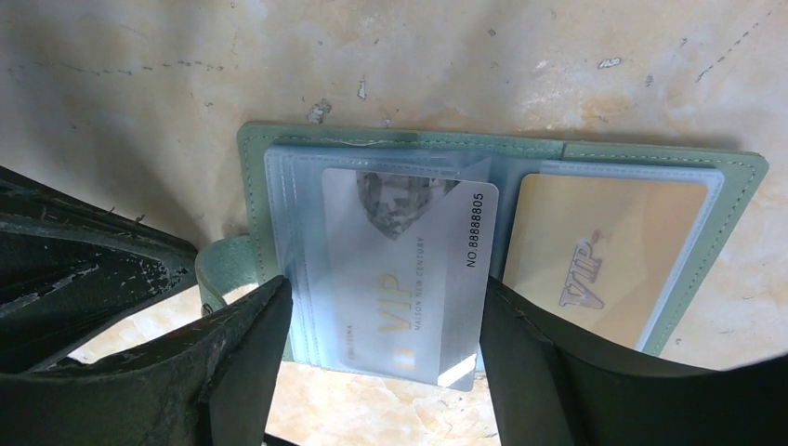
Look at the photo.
How wide is the whitish VIP card, so I know how far to open the claw? A rough figure will do. Reply in plain English.
Looks like 0.05 m.
Let me check the distance from the whitish VIP card seen at (409, 223) to the card holder seen at (742, 166). A rough figure will do. Reply in plain English.
About 0.11 m.
